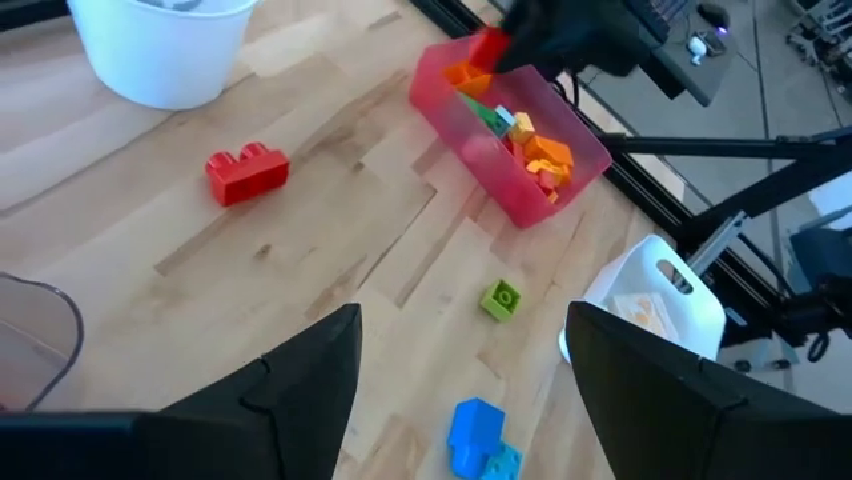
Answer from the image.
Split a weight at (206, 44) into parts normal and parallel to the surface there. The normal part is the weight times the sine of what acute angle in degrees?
10°

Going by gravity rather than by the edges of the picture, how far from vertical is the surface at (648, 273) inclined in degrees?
45°

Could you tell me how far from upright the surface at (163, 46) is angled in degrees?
5°

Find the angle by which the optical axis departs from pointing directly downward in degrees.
40°

